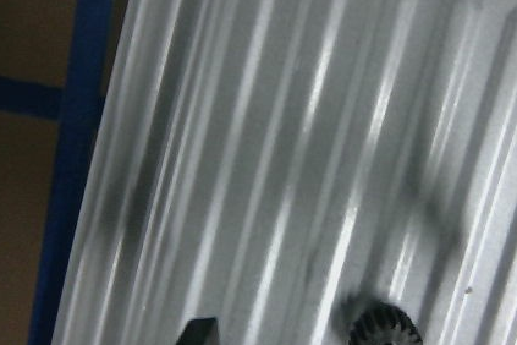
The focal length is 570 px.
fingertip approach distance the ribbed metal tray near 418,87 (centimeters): 2
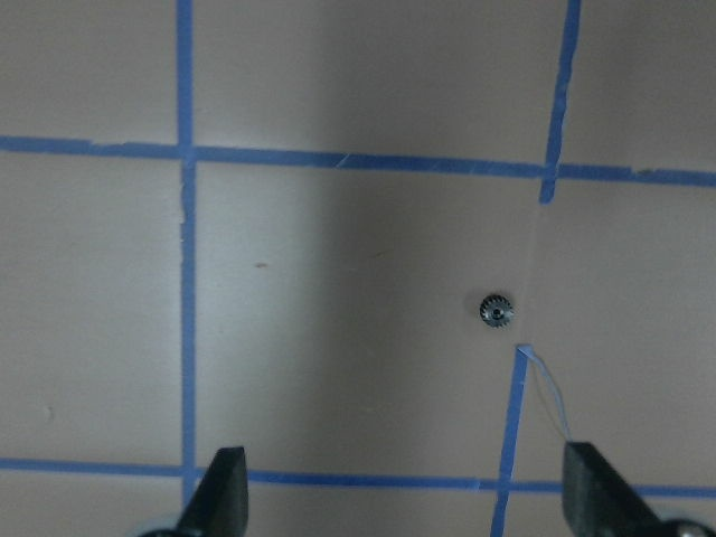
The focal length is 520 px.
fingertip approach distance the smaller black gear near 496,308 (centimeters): 21
